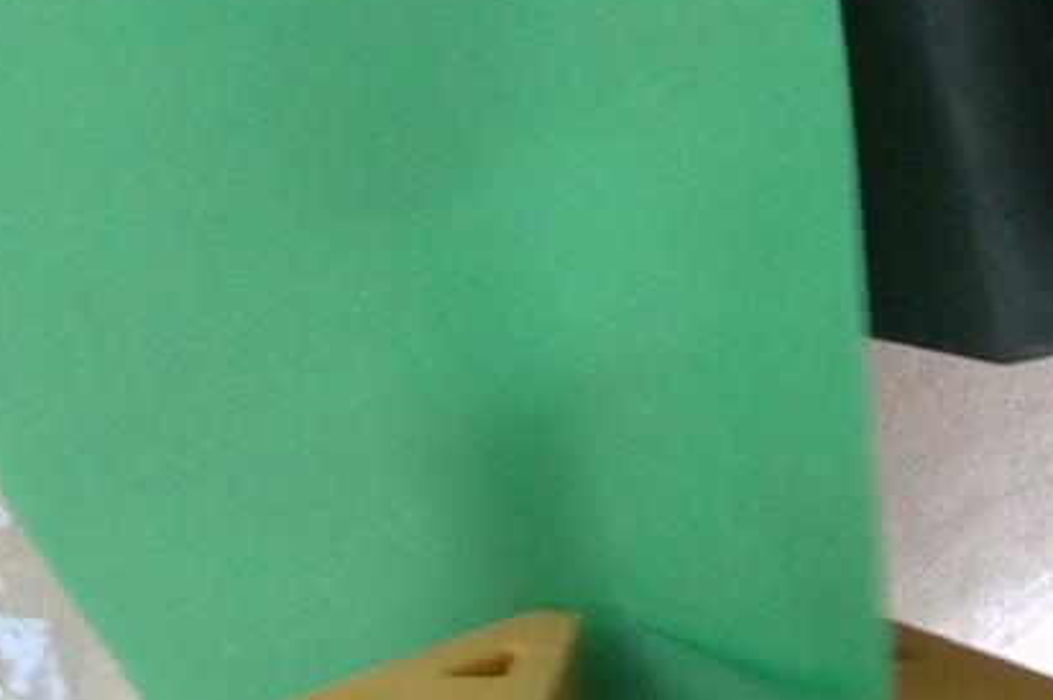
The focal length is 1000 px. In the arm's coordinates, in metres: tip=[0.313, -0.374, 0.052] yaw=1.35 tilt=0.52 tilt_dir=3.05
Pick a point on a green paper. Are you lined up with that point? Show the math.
Green paper: pixel (374, 139)
Where the gripper would land: (675, 648)
Offset right in the picture: about -0.029 m
Offset up in the picture: about 0.048 m
Picture right, in the arm's axes = (cos(yaw), sin(yaw)) = (cos(1.35), sin(1.35)) = (0.219, 0.976)
Picture up, in the arm's axes = (-sin(yaw), cos(yaw)) = (-0.976, 0.219)
Move = offset right * picture right + offset up * picture up = -0.029 * (0.219, 0.976) + 0.048 * (-0.976, 0.219) = (-0.053, -0.018) m
New position = tip + move = (0.313, -0.374) + (-0.053, -0.018) = (0.260, -0.392) m
Length of the move = sqrt((-0.053)^2 + (-0.018)^2) = 0.056 m
Lined up (within 0.02 m)? 0.056 >= 0.02, so no
